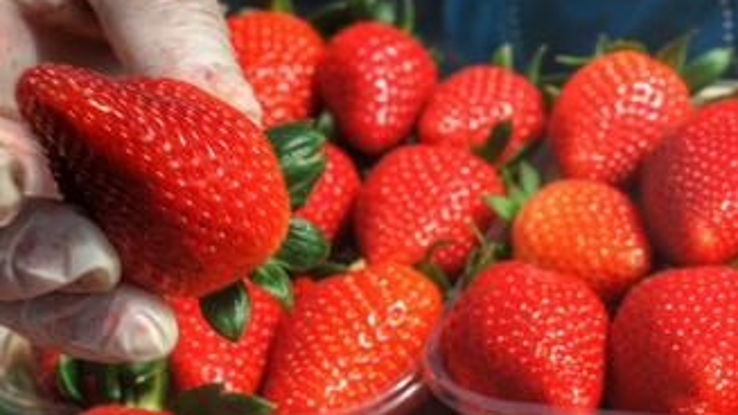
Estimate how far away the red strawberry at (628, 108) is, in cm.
60.3
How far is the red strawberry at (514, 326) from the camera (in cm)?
55.3
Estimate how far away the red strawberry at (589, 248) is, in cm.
57.7
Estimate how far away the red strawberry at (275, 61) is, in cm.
63.9
